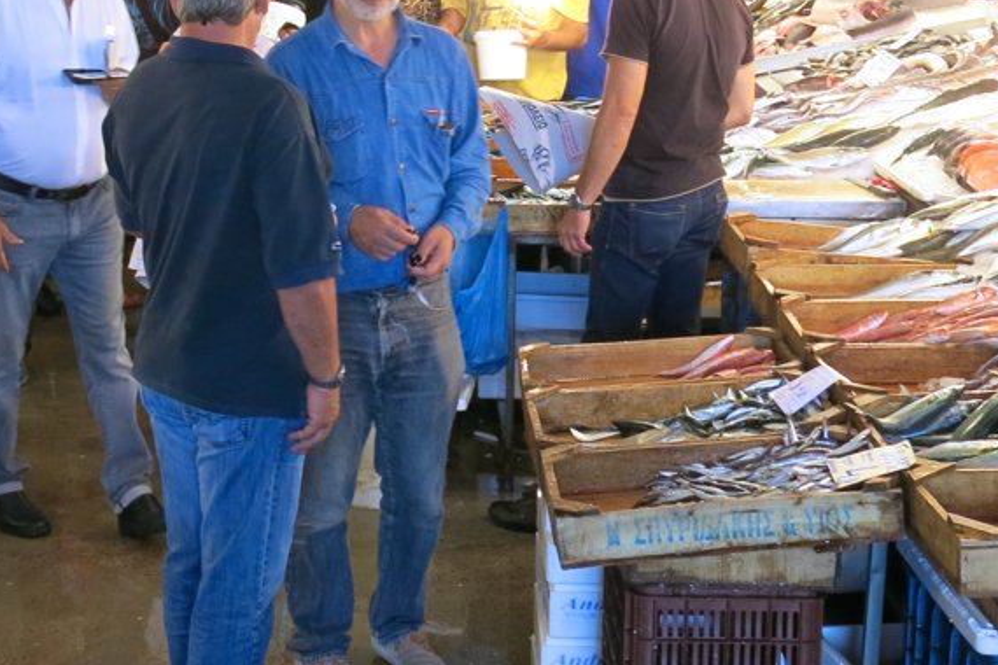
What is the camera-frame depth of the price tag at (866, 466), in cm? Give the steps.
Edge pixels: (829, 474), (914, 453)
Actual span across the view ≈ 17.2 cm
Span in the image = √((914 − 829)² + (474 − 453)²) = 88 px
Focal length ≈ 1690 px
Depth = focal length × actual span ÷ span in the image = 1690 × 17.2 ÷ 88 = 330.3 cm
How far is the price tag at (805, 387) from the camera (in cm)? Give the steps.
Edge pixels: (776, 406), (833, 368)
Actual span across the view ≈ 15.4 cm
Span in the image = √((833 − 776)² + (406 − 368)²) = 69 px
Depth = focal length × actual span ÷ span in the image = 1690 × 15.4 ÷ 69 = 377.2 cm
